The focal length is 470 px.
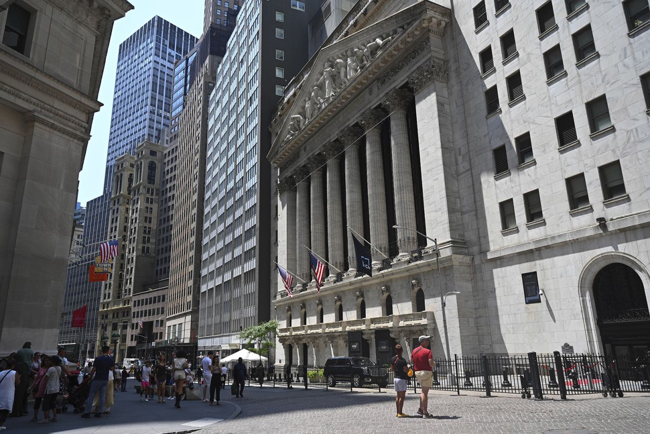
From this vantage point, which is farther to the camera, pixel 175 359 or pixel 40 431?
pixel 175 359

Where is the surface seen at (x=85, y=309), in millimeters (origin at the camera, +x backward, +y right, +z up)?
(-47406, -24327, -9344)

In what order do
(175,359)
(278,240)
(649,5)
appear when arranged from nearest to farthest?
(175,359)
(649,5)
(278,240)

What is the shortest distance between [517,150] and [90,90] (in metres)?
28.3

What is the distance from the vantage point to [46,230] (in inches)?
830

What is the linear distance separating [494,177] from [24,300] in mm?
29105

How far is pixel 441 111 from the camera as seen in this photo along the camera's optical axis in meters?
37.7

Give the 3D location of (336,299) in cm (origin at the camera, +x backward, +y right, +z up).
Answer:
(-4716, 120, -827)

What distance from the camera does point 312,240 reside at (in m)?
54.8

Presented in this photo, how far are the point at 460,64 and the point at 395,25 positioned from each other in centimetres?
815

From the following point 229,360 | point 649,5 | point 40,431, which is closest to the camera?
point 40,431

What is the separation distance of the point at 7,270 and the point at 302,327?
36.0 m

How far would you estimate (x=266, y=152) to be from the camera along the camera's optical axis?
76188 millimetres

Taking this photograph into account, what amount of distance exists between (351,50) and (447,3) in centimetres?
1183

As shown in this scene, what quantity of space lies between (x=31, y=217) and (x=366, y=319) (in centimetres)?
2788

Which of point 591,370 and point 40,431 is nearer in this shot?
point 40,431

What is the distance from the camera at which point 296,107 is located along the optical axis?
60281 millimetres

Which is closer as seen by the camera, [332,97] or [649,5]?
[649,5]

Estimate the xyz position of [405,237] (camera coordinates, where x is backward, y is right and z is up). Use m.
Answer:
(-38.88, 6.73, -1.67)

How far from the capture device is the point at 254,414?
17641mm

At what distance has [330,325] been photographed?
153ft

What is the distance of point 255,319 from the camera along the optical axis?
233ft

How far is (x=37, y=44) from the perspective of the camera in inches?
858
